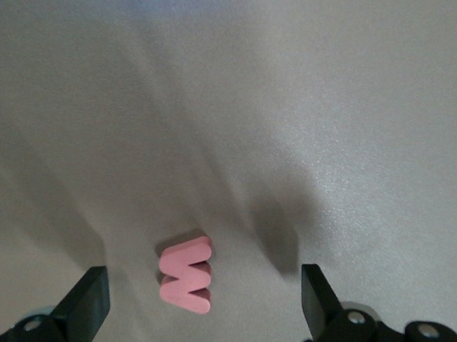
Any idea how wide the pink letter at <185, 267> is? A rough figure will do.
-> 0.02 m
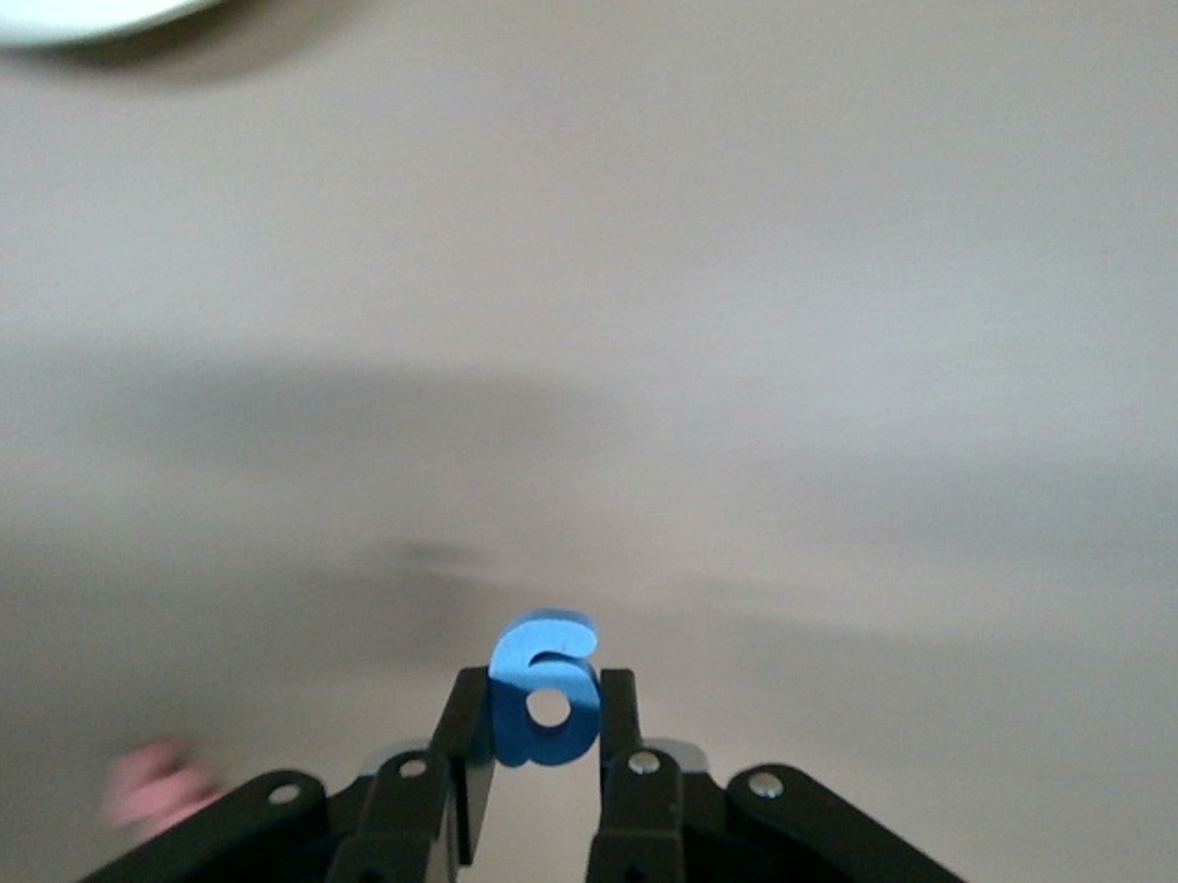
Any idea how wide the small blue toy letter at <542, 652> is?
(A) 0.02 m
(B) 0.08 m
(C) 0.04 m
-> A
